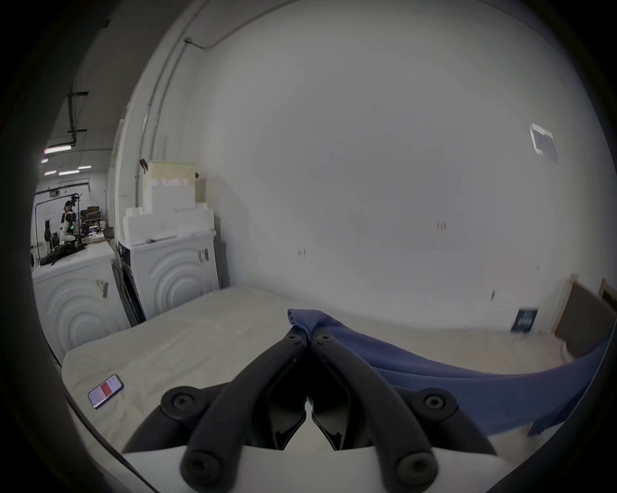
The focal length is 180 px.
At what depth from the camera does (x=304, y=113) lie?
771mm

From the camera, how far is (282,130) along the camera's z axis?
33.30 inches

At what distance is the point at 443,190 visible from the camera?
22.40 inches

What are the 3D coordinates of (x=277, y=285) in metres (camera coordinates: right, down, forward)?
(-0.185, 0.226, 1.038)

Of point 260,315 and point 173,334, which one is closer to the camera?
point 173,334

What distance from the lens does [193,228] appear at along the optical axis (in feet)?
3.181

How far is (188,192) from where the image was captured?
90.7cm

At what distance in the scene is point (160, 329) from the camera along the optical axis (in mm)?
544

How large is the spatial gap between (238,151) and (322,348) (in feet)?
4.064

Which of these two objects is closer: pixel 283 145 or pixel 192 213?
pixel 283 145

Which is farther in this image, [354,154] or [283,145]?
[283,145]

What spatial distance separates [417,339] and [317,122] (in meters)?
1.066

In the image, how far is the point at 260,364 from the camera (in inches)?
2.63

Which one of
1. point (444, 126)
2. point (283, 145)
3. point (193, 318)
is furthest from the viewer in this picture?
point (283, 145)

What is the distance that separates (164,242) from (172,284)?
0.774ft

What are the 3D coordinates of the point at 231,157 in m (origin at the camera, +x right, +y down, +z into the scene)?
(-0.518, -0.597, 1.051)

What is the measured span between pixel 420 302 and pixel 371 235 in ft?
1.226

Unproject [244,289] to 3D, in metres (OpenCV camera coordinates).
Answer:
(-0.382, 0.253, 1.012)

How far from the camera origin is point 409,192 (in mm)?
637

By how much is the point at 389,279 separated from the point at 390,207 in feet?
1.013

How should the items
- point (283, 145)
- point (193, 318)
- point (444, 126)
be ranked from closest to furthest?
point (444, 126), point (193, 318), point (283, 145)

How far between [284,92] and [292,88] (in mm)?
52

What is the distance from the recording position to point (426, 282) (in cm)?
66.0
